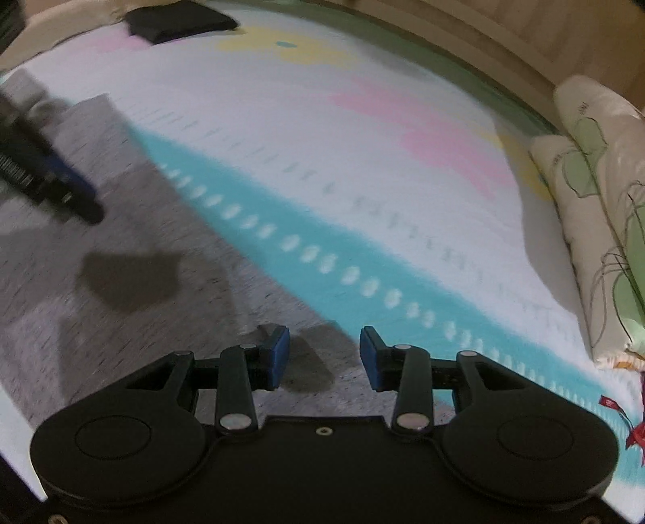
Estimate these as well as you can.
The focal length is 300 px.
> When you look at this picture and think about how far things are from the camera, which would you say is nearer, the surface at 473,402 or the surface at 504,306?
surface at 473,402
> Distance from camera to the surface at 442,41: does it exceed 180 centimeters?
No.
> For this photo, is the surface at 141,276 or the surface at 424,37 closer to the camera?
surface at 141,276
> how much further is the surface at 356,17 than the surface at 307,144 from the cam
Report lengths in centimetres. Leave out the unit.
48.5
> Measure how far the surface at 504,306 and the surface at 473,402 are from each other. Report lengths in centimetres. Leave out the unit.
24.0
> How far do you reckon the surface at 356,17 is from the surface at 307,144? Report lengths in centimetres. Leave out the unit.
90.5
